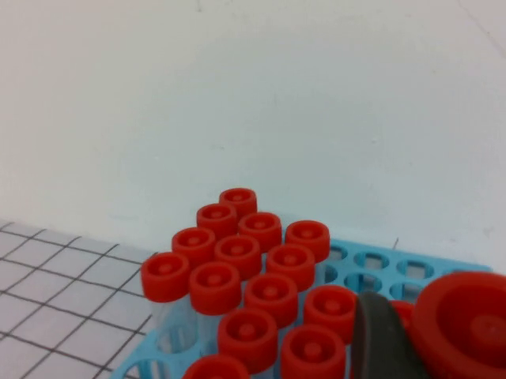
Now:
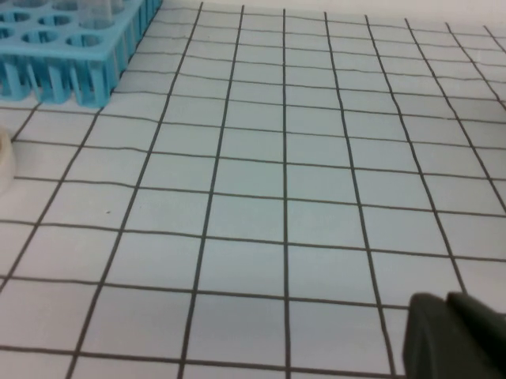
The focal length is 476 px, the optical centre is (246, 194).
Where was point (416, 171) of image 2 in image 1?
out of view
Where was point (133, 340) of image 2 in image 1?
out of view
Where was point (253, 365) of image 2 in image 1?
out of view
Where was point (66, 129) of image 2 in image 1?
out of view
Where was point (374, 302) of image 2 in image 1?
out of view
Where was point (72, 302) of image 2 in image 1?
out of view
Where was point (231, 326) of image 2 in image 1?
out of view
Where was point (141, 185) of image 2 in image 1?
out of view
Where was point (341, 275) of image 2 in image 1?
out of view
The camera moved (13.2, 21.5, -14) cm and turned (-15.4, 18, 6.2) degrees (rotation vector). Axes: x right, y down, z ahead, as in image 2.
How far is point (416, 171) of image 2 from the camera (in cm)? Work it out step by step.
In image 1: out of view, so can't triangulate
Estimated depth ≈ 33.0 cm
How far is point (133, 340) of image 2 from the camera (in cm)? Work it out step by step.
In image 1: out of view, so can't triangulate
Estimated depth ≈ 21.8 cm
